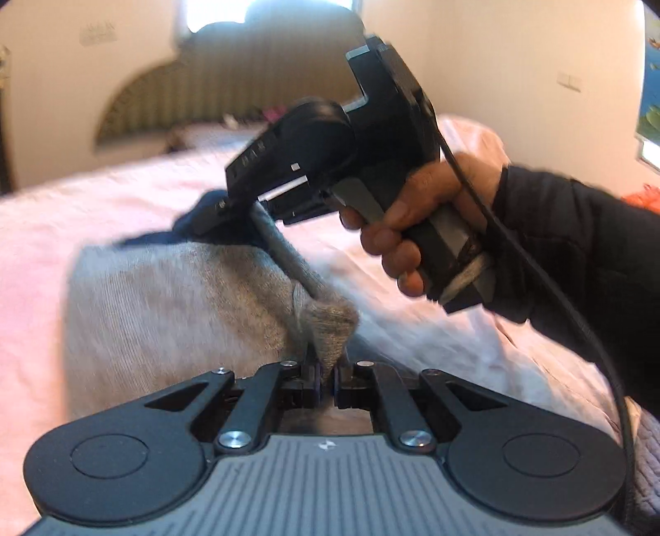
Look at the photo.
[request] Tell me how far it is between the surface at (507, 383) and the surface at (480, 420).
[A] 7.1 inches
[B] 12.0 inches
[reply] A
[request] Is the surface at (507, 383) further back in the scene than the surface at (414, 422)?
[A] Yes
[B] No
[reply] A
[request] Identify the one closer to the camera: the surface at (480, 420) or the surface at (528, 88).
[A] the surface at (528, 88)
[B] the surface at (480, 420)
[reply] B
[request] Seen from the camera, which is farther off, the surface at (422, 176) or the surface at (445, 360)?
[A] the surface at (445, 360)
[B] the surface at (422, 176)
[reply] A
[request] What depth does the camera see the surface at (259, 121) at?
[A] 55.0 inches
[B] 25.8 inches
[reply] A
